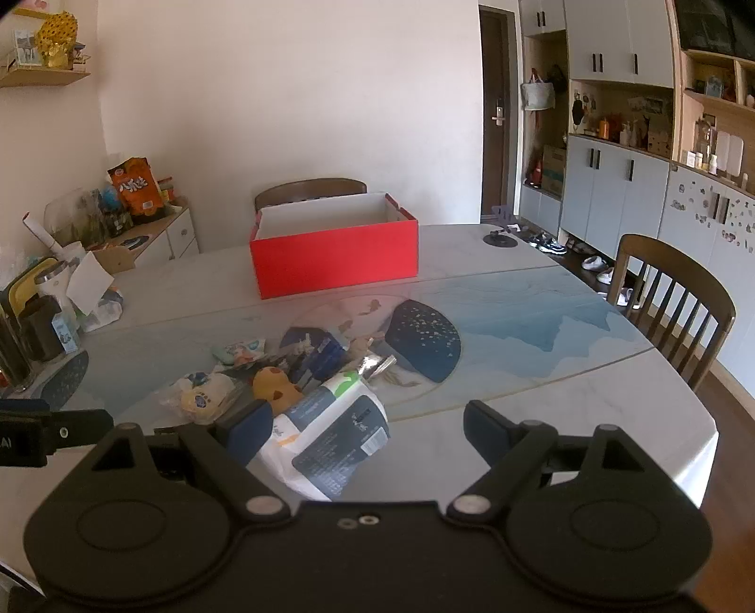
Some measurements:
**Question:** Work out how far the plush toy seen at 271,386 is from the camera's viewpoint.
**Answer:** ~338 millimeters

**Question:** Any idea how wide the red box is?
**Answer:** ~278 millimeters

